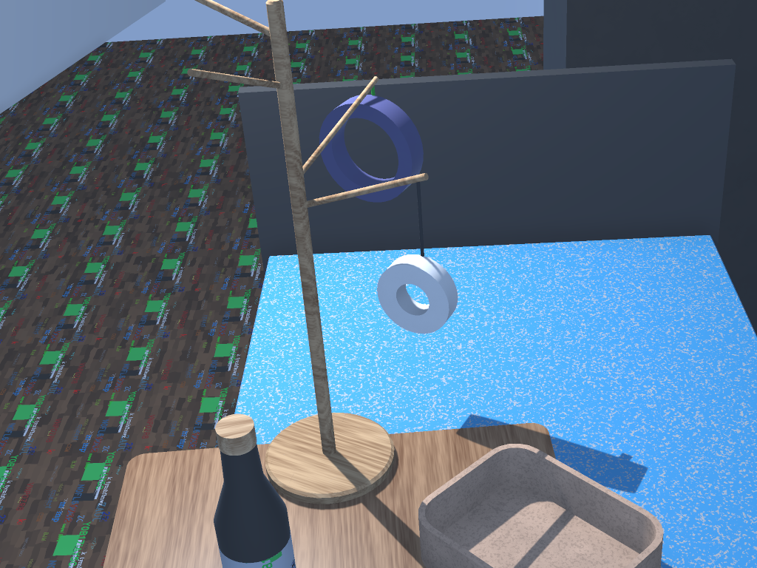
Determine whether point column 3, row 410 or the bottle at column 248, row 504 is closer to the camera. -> the bottle at column 248, row 504
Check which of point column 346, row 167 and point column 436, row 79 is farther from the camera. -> point column 436, row 79
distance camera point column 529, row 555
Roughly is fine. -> about 103 cm
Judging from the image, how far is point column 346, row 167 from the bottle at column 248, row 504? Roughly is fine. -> about 40 cm
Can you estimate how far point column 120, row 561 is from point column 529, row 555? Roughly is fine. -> about 39 cm
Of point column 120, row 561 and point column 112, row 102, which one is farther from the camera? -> point column 112, row 102
